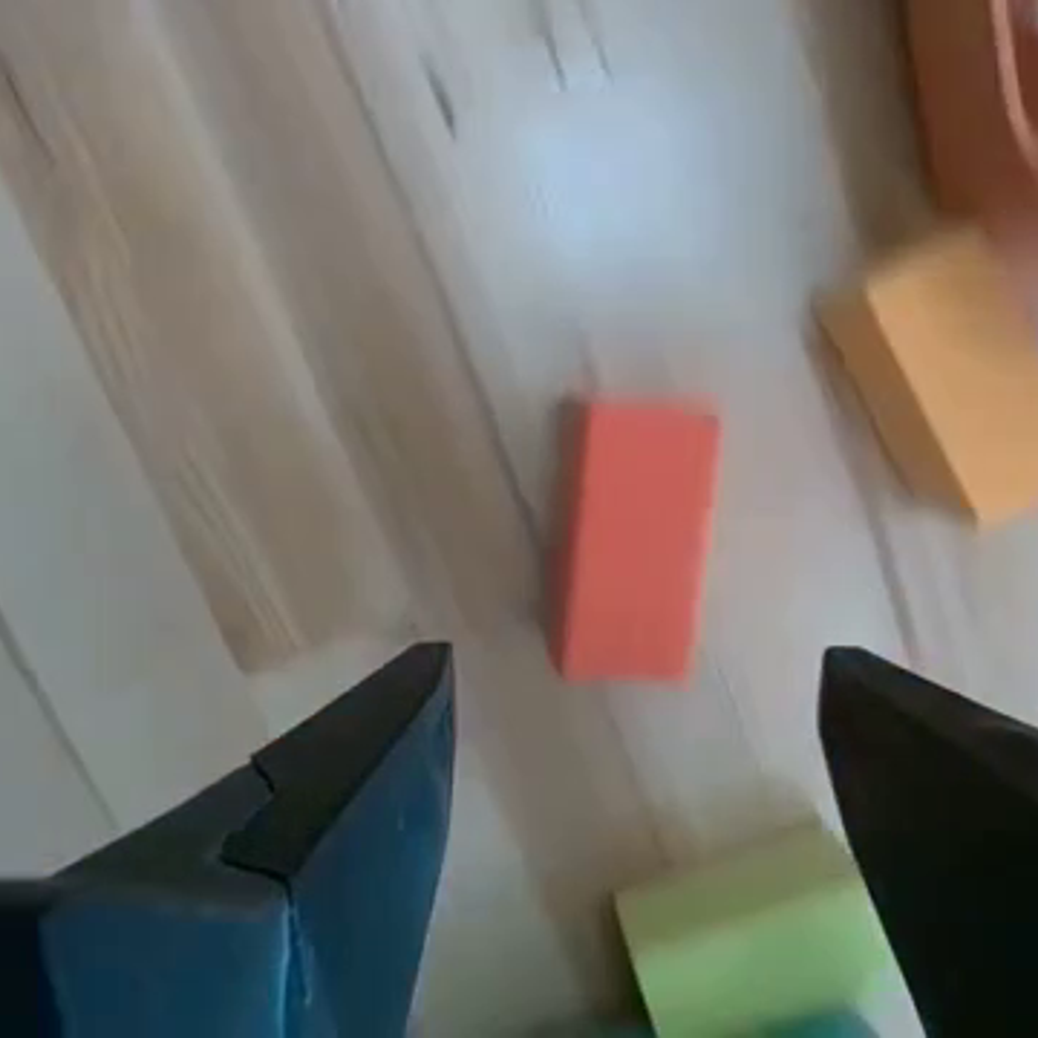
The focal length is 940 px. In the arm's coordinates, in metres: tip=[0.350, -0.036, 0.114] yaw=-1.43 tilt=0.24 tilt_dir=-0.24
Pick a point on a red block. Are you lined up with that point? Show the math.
Red block: pixel (632, 540)
Going straight down, the gripper lands at: (569, 556)
Gap right in the image ≈ 0.014 m
Gap up in the image ≈ 0.003 m
Image right, in the arm's axes = (cos(yaw), sin(yaw)) = (cos(-1.43), sin(-1.43)) = (0.140, -0.990)
Image up, in the arm's axes = (-sin(yaw), cos(yaw)) = (0.990, 0.140)
Move = gap right · image right + gap up · image up = 0.014 · (0.140, -0.990) + 0.003 · (0.990, 0.140) = (0.005, -0.013) m
Target = tip + move = (0.350, -0.036) + (0.005, -0.013) = (0.355, -0.049) m
Distance to move = √(0.005² + (-0.013)²) = 0.014 m
Lined up (within 0.02 m)? 0.014 < 0.02, so yes
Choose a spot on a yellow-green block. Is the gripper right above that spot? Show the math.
Yellow-green block: pixel (762, 938)
Going straight down, the gripper lands at: (569, 556)
Gap right in the image ≈ 0.047 m
Gap up in the image ≈ -0.093 m
Image right, in the arm's axes = (cos(yaw), sin(yaw)) = (cos(-1.43), sin(-1.43)) = (0.140, -0.990)
Image up, in the arm's axes = (-sin(yaw), cos(yaw)) = (0.990, 0.140)
Move = gap right · image right + gap up · image up = 0.047 · (0.140, -0.990) + (-0.093) · (0.990, 0.140) = (-0.085, -0.060) m
Target = tip + move = (0.350, -0.036) + (-0.085, -0.060) = (0.265, -0.096) m
Distance to move = √((-0.085)² + (-0.060)²) = 0.104 m
Lined up (within 0.02 m)? 0.104 ≥ 0.02, so no
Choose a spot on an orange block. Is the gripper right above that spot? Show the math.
Orange block: pixel (952, 376)
Going straight down, the gripper lands at: (569, 556)
Gap right in the image ≈ 0.082 m
Gap up in the image ≈ 0.038 m
Image right, in the arm's axes = (cos(yaw), sin(yaw)) = (cos(-1.43), sin(-1.43)) = (0.140, -0.990)
Image up, in the arm's axes = (-sin(yaw), cos(yaw)) = (0.990, 0.140)
Move = gap right · image right + gap up · image up = 0.082 · (0.140, -0.990) + 0.038 · (0.990, 0.140) = (0.049, -0.076) m
Target = tip + move = (0.350, -0.036) + (0.049, -0.076) = (0.399, -0.112) m
Distance to move = √(0.049² + (-0.076)²) = 0.090 m
Lined up (within 0.02 m)? 0.090 ≥ 0.02, so no
